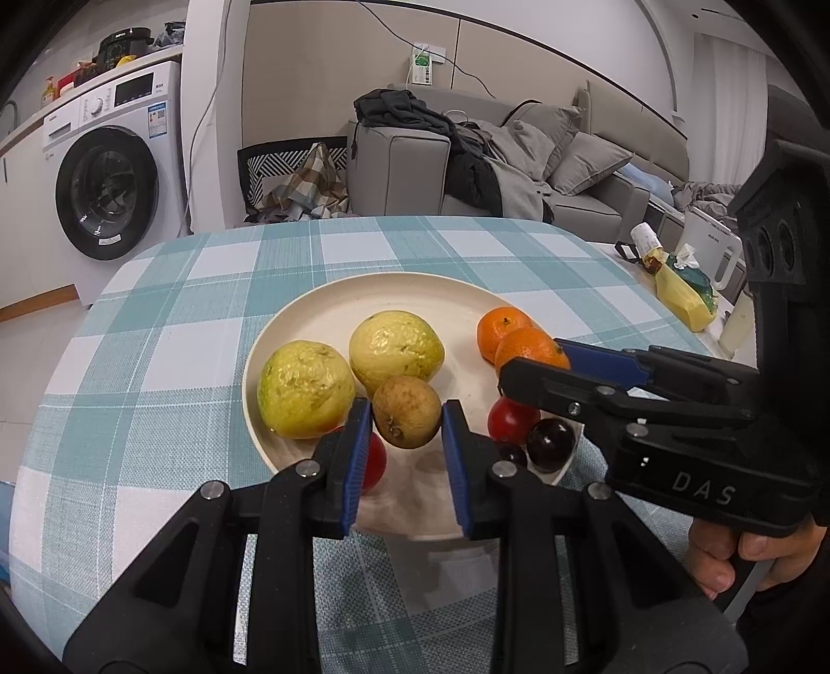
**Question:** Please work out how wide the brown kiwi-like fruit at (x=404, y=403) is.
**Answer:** About 1.0 inches.

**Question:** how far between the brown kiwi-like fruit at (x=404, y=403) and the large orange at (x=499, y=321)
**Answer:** About 4.4 inches.

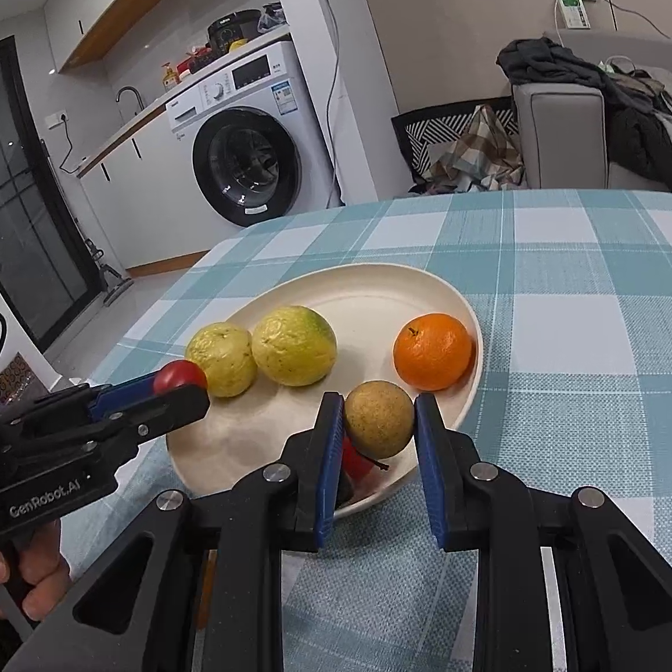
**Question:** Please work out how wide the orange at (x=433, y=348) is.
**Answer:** About 1.5 inches.

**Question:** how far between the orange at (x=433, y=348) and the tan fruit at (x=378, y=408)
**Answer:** About 2.7 inches.

